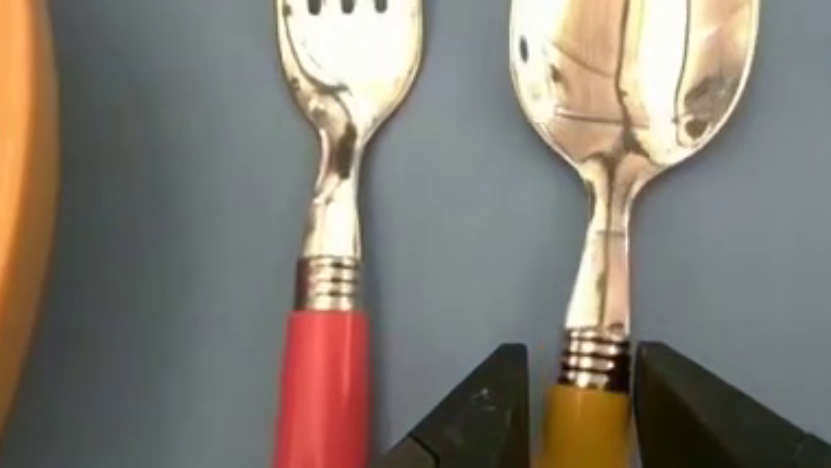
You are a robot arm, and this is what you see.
**Question:** Name the side of the spoon at pixel (630, 14) where the red-handled fork at pixel (340, 79) is, left or right.
**Answer:** left

**Question:** Scanning the photo from its left edge to its right, does the centre come after or before the spoon at pixel (630, 14)?
**Answer:** before

